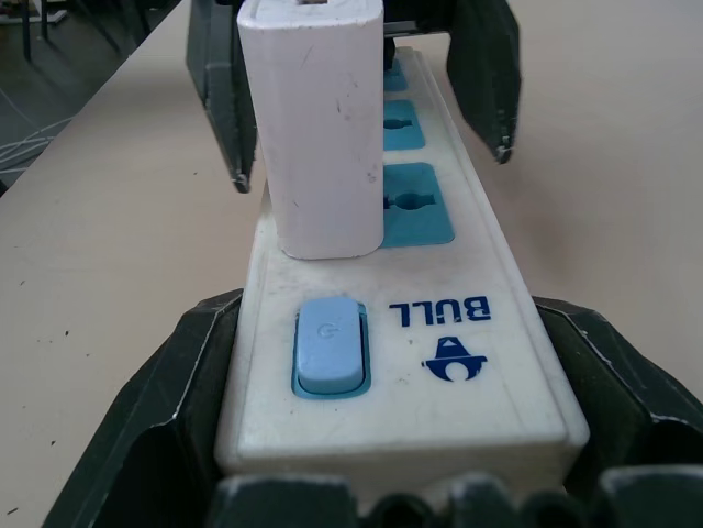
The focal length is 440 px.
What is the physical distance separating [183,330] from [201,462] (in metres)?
0.023

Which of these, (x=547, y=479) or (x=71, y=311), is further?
(x=71, y=311)

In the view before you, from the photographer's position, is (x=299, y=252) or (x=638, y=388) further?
(x=299, y=252)

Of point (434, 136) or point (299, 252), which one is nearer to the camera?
point (299, 252)

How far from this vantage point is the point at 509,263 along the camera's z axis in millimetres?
88

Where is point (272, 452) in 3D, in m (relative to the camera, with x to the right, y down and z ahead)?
(-0.011, 0.028, 0.063)

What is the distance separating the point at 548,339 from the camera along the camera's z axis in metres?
0.075

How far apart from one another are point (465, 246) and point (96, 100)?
10.18 inches

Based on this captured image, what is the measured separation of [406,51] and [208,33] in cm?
9.8

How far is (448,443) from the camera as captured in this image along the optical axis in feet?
0.213

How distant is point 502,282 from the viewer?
8.4 cm

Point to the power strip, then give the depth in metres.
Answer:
[413,329], 0.078 metres

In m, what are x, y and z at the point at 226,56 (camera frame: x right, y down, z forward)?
(-0.028, -0.048, 0.100)

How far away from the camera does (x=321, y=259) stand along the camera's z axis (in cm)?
9.2

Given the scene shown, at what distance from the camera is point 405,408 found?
6.8cm

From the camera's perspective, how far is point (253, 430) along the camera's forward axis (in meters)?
0.065

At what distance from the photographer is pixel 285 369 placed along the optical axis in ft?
0.240
